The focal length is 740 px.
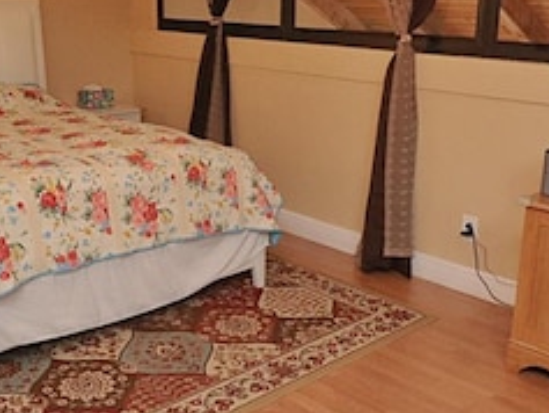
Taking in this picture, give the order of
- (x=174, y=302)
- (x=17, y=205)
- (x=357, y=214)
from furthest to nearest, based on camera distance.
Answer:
(x=357, y=214)
(x=174, y=302)
(x=17, y=205)

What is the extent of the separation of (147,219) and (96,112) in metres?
1.73

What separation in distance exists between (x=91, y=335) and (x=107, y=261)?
36 cm

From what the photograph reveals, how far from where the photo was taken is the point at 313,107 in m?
4.43

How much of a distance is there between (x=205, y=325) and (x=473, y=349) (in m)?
1.19

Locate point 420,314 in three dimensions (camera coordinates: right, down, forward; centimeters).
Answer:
(69, 51, 361)

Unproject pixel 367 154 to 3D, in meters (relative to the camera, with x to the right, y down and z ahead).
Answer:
(0.52, -0.30, 4.21)

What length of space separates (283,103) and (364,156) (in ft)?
2.25

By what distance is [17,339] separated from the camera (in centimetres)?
288

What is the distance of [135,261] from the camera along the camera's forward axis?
3.23 meters

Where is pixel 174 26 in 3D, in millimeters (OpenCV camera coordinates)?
(-720, -1290, 5257)

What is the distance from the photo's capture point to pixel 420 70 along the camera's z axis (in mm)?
3864

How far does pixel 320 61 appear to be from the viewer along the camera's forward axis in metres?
4.30

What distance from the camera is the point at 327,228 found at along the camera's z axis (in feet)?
14.8

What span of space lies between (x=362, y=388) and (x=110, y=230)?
1203 mm

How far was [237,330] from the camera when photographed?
3.34 metres

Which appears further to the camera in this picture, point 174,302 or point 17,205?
point 174,302

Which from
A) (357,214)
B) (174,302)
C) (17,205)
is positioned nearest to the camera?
(17,205)

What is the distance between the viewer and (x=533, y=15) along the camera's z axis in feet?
11.7

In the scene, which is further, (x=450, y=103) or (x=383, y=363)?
(x=450, y=103)

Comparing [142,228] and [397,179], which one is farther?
[397,179]

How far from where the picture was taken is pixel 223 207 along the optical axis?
3.50 m

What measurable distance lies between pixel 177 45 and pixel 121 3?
0.60 meters
